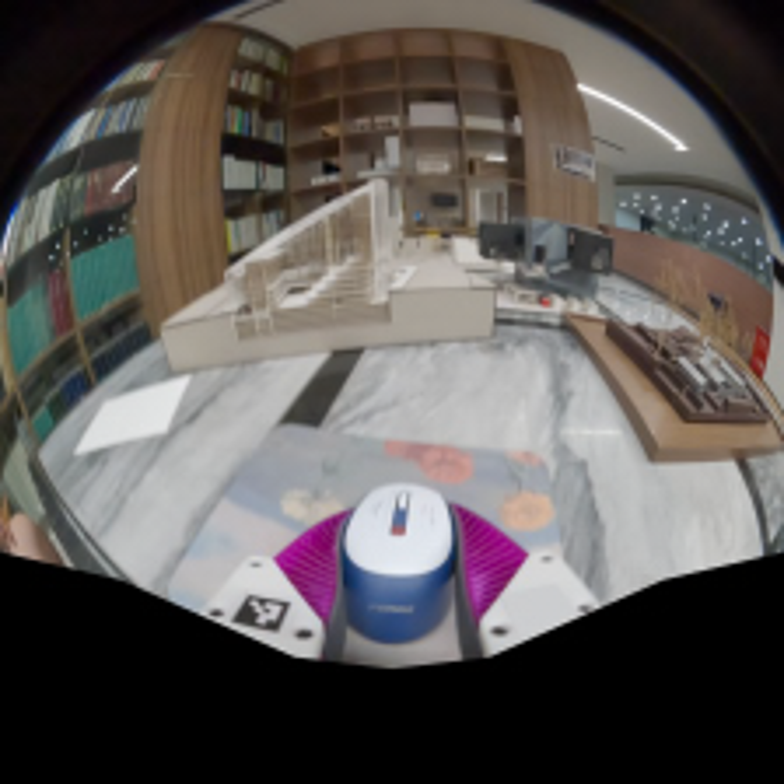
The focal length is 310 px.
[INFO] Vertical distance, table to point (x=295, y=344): 17 millimetres
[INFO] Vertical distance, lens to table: 184 millimetres
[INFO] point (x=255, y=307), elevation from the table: 83 millimetres
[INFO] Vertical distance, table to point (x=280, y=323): 54 millimetres
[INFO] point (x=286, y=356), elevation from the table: 0 millimetres
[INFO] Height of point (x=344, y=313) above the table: 56 millimetres
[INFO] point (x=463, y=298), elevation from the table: 70 millimetres
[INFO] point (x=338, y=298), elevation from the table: 78 millimetres
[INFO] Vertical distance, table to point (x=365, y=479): 0 millimetres
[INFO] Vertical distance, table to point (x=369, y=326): 34 millimetres
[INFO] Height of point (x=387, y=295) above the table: 77 millimetres
